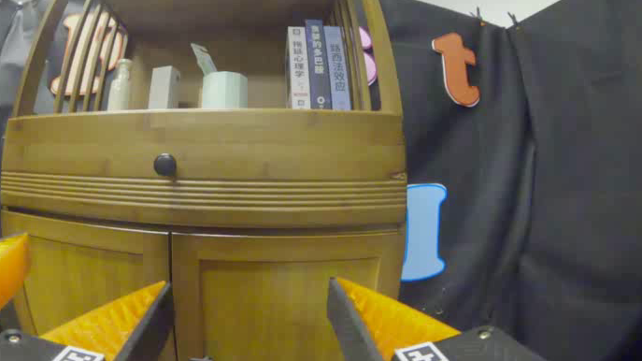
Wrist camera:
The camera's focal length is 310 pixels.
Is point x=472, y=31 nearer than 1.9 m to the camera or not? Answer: yes
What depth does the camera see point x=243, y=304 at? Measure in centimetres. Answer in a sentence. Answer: The camera sees point x=243, y=304 at a depth of 30.2 cm.
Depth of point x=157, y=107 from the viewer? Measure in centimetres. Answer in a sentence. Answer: From where the picture was taken, point x=157, y=107 is about 51.6 cm away.
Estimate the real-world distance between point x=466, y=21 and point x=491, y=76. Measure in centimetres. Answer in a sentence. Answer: A straight line from point x=466, y=21 to point x=491, y=76 would be 26.5 cm long.
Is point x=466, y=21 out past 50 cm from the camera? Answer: yes
